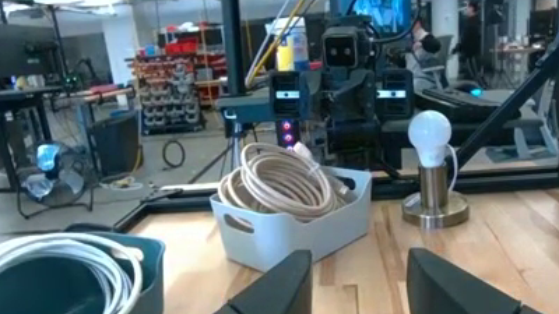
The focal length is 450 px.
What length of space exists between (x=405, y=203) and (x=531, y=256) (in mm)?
157

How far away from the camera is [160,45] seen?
4.102 m

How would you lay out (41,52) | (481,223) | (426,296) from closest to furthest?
(426,296) → (481,223) → (41,52)

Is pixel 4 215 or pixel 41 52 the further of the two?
pixel 41 52

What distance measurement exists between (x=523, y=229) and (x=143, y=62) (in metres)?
4.059

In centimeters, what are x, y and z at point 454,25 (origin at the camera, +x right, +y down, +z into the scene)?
(133.7, -99.7, 340.9)

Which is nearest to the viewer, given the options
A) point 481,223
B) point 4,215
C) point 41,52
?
point 481,223

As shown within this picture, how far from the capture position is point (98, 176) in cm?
339.8

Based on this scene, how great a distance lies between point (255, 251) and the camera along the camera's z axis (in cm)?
42.7

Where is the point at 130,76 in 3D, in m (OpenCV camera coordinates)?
(-1.301, -0.707, 4.149)

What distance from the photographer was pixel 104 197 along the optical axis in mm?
2926

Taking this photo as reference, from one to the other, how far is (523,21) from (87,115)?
3326 millimetres

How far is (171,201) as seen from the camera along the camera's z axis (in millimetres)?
621

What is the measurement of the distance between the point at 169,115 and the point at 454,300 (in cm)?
429.3

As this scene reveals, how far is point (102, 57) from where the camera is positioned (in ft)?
13.508

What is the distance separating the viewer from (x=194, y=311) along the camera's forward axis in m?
0.384

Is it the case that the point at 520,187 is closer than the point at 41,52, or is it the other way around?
the point at 520,187

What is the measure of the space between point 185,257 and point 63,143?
3.477 m

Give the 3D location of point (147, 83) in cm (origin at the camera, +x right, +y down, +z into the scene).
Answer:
(-115.9, -64.9, 415.5)

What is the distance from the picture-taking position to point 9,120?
347.2cm

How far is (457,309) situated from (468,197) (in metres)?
0.493

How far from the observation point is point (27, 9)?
4.078 meters

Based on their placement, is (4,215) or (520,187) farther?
(4,215)
